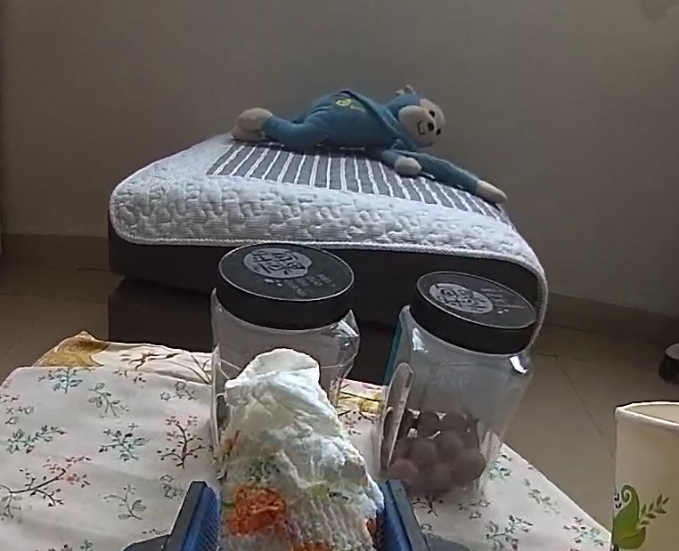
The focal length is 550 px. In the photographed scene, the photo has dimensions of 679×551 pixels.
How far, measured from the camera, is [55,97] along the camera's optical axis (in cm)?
114.2

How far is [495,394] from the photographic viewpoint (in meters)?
0.377

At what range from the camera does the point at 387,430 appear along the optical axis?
425mm

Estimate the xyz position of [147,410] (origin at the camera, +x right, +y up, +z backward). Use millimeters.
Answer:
(-167, -115, -447)

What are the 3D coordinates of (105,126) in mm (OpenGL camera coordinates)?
(-536, 367, -1181)

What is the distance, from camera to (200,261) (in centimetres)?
67.9

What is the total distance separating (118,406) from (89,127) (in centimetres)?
95.5

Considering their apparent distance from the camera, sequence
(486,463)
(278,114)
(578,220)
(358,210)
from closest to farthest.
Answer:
(486,463), (358,210), (278,114), (578,220)

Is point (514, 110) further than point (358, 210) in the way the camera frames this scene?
Yes

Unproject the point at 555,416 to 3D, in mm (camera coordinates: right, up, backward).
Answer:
(431, -263, -1003)

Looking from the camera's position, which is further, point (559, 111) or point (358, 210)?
point (559, 111)

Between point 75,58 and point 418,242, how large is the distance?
0.960 metres

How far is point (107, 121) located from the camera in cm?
117.6

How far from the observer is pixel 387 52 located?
114.1 cm

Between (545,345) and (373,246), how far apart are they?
80.1 cm

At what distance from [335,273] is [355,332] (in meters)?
0.043

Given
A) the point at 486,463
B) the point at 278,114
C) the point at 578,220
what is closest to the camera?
the point at 486,463

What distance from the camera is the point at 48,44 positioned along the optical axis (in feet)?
3.570

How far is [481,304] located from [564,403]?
0.789m

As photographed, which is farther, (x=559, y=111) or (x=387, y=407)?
(x=559, y=111)

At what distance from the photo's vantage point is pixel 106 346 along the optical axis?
0.531m

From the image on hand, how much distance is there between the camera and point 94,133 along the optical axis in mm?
1185

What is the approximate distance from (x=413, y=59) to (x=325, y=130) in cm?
36.7
